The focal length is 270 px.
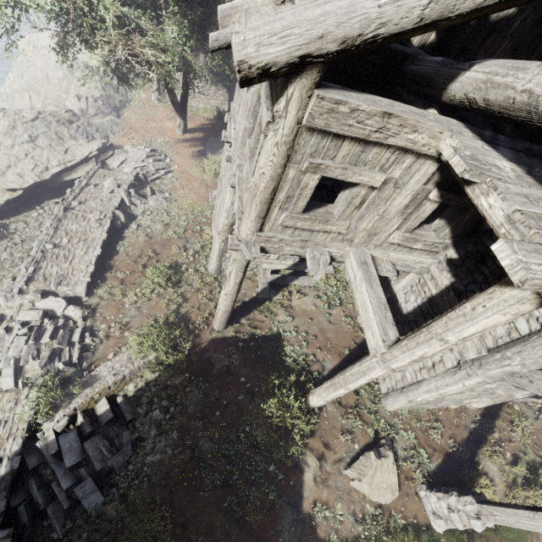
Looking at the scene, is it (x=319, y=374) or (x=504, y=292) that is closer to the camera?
(x=504, y=292)

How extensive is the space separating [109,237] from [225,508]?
978 centimetres

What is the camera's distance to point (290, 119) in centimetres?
357

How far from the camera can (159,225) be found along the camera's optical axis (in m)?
11.6

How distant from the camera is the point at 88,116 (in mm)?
15523

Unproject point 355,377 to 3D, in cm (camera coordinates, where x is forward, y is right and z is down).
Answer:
(544, 169, 213)

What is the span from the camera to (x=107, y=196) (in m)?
11.7

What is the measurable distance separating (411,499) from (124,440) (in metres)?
7.07

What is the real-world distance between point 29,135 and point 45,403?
494 inches

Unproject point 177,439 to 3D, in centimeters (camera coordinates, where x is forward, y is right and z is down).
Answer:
(685, -237, 425)

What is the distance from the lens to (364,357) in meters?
5.26

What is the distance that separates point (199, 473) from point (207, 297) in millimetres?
4910

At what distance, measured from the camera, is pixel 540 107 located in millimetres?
2736

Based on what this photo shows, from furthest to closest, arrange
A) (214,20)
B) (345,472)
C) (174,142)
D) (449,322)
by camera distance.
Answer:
(174,142) → (214,20) → (345,472) → (449,322)

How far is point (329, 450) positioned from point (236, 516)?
2566mm

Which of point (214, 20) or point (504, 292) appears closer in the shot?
point (504, 292)

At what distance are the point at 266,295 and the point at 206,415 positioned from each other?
161 inches

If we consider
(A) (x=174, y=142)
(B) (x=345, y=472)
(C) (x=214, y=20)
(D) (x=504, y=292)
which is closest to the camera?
(D) (x=504, y=292)

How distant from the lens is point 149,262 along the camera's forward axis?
33.7ft

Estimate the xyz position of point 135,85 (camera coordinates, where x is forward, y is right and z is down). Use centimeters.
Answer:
(1030, -514, -704)

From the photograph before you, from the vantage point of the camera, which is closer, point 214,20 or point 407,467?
point 407,467

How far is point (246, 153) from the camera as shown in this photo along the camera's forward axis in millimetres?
5836

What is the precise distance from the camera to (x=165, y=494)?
6.23m
